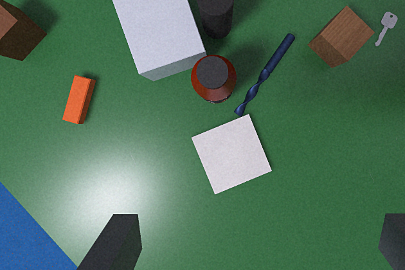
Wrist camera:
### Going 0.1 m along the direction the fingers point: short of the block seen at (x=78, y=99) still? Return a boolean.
true

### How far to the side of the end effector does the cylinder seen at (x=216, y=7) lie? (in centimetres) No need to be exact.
left 3

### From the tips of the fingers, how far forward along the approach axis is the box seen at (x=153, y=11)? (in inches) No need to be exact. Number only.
8

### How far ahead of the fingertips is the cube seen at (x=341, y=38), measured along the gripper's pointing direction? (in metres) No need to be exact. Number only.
0.23

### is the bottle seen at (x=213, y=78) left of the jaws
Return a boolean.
true

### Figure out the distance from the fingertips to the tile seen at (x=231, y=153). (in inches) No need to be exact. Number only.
9

